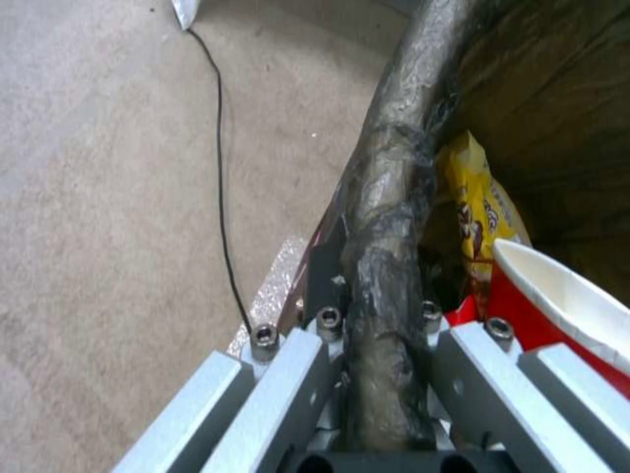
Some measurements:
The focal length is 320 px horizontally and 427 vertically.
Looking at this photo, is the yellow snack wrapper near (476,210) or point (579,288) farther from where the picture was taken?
My answer is the yellow snack wrapper near (476,210).
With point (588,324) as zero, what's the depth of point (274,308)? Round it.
Around 0.28 m, I think.
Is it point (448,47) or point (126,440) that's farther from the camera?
point (126,440)
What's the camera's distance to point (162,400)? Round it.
Estimated at 0.42 m.
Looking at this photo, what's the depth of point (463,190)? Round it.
The camera is 0.22 m from point (463,190).
